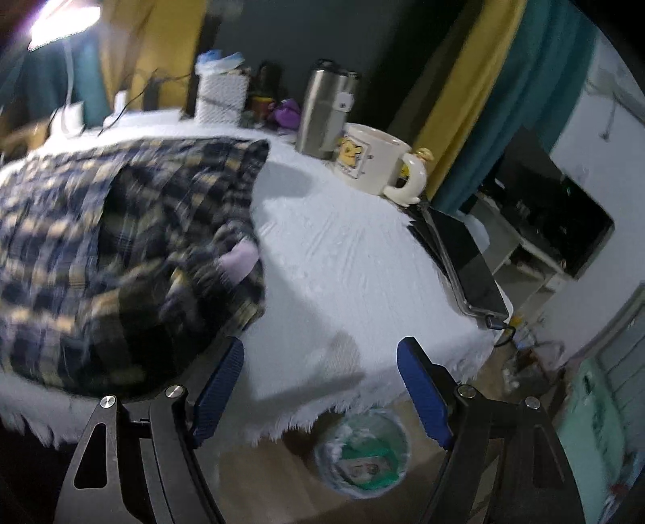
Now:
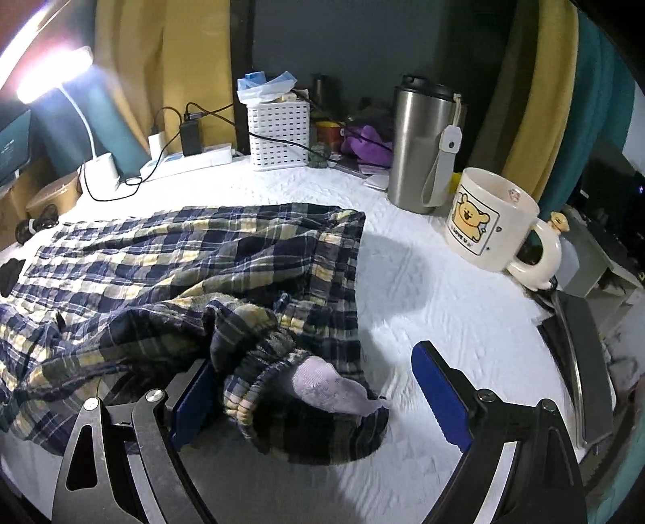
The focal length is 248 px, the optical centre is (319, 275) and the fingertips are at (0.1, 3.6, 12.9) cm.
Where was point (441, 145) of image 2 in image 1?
[334, 106]
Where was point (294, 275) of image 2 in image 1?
[212, 161]
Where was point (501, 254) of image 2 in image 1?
[376, 180]
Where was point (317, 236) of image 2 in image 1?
[232, 144]
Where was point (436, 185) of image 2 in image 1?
[328, 133]
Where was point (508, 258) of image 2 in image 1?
[383, 184]
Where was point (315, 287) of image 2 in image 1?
[223, 172]
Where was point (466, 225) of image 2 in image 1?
[346, 157]
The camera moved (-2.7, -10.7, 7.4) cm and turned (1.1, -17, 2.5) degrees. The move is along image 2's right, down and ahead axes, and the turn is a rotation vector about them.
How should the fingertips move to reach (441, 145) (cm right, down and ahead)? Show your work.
In image 1: (334, 106)
Lens distortion: too large to triangulate
Depth ≈ 20.3 cm
Right of the camera ≈ 12.3 cm
Down from the camera ≈ -13.1 cm
Offset = (right, down, depth) - fingertips = (12.3, -13.1, 20.3) - (0.1, 3.6, 12.9) = (12.2, -16.7, 7.4) cm
Would the fingertips close on that exact spot? no
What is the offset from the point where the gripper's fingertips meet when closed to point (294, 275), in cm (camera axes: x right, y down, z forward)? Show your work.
In image 1: (212, 161)
Lens distortion: too large to triangulate
Depth ≈ 16.6 cm
Right of the camera = (x - centre x) · depth / focal length = (294 - 319) · 16.6 / 248 = -1.7 cm
Down from the camera = (y - centre y) · depth / focal length = (275 - 275) · 16.6 / 248 = 0.0 cm
Offset = (right, down, depth) - fingertips = (-1.7, 0.0, 16.6) - (0.1, 3.6, 12.9) = (-1.8, -3.6, 3.7) cm
Would the fingertips close on that exact spot? no
